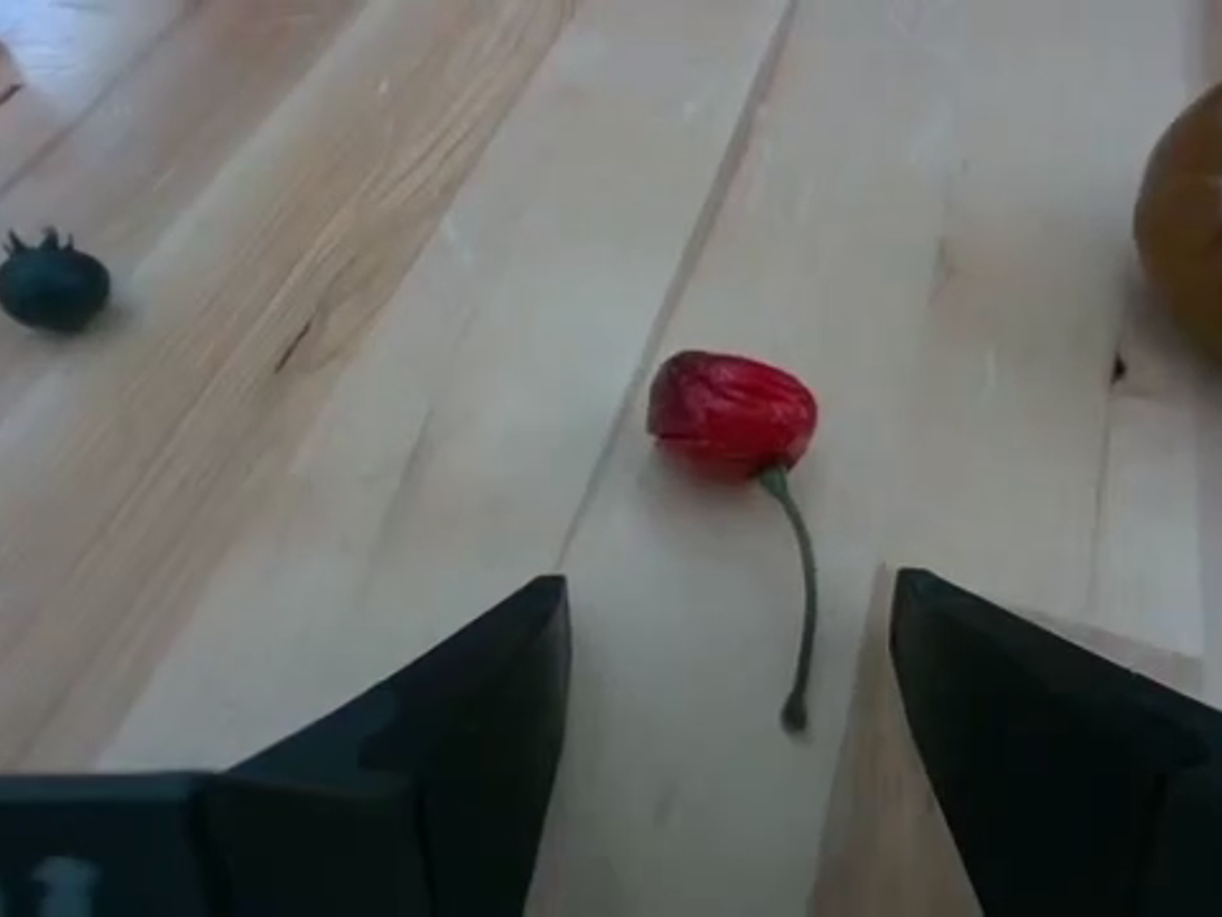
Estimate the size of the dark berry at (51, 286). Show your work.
Physical size ≈ 1.6 cm
Opposite edges: (38, 329), (68, 237)
Size in the image = √((68 − 38)² + (329 − 237)²) = 97 px
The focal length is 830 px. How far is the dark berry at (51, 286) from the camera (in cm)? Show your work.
Distance = focal length × physical size ÷ size in the image = 830 × 1.6 ÷ 97 = 13.7 cm
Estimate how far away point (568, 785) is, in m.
0.102
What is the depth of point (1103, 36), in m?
0.191
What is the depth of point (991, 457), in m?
0.130
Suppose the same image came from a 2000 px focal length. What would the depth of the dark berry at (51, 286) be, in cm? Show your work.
Distance = focal length × physical size ÷ size in the image = 2000 × 1.6 ÷ 97 = 33.0 cm
